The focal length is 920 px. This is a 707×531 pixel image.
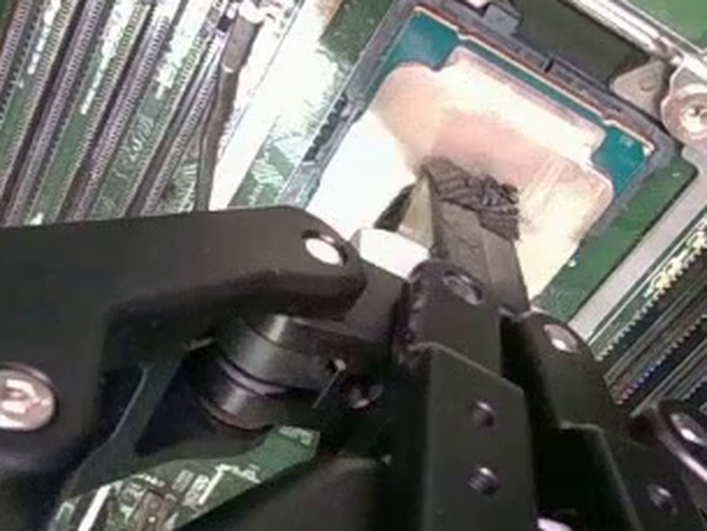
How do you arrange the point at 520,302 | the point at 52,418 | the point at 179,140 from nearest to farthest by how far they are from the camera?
1. the point at 52,418
2. the point at 520,302
3. the point at 179,140

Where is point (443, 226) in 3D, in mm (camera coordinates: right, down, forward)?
(14, -6, 142)

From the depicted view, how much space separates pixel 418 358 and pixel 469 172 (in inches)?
2.33

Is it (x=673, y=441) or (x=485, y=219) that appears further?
(x=485, y=219)

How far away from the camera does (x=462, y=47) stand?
0.464 feet

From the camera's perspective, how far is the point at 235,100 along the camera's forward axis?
0.155m

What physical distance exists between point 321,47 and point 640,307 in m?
0.075

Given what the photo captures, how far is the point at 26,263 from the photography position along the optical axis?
3.30 inches

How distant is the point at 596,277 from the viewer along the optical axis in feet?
0.545

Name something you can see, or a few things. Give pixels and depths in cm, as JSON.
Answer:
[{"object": "cpu", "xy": [529, 114], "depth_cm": 14.4}]

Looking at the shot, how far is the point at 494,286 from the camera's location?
13.4 centimetres

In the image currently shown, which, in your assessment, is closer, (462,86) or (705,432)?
(705,432)

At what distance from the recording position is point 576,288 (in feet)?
0.548

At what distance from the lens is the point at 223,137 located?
0.520ft

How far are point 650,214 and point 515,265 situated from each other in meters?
0.031

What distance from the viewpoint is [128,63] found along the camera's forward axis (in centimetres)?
15.2

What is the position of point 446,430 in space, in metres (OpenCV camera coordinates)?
(0.009, 0.015, 0.085)

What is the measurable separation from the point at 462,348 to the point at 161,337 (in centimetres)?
3.5
